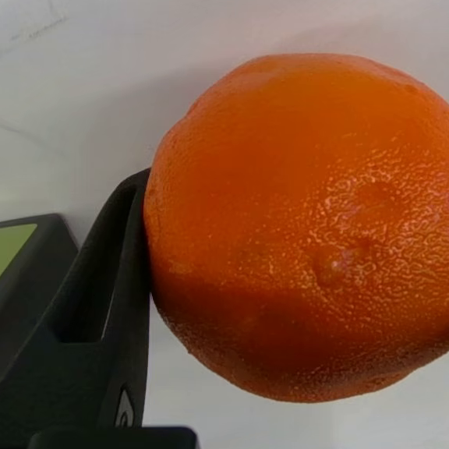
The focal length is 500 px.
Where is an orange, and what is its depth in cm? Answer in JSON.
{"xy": [322, 211], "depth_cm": 7.9}
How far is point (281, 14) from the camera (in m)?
0.14
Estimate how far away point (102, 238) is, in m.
0.10
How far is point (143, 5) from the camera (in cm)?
13.7
